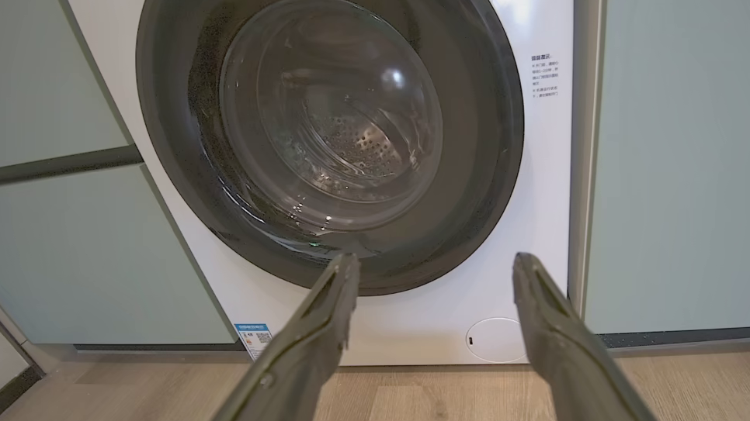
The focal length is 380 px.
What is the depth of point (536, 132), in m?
0.479
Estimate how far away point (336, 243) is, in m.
0.571
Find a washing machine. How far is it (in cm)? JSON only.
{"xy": [335, 56], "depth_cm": 47.8}
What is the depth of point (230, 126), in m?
0.521
